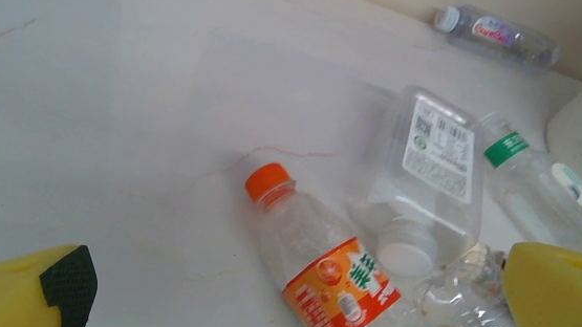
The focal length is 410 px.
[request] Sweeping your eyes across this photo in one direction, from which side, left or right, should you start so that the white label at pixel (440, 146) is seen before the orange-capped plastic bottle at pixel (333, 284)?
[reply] Right.
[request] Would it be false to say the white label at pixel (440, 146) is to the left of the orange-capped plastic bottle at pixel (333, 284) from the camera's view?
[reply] Yes.
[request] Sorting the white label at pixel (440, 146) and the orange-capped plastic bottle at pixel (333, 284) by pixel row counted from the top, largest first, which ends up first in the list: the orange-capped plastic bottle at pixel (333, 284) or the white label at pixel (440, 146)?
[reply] The orange-capped plastic bottle.
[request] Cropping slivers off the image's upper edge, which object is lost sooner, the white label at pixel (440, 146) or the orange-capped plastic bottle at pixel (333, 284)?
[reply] The white label.
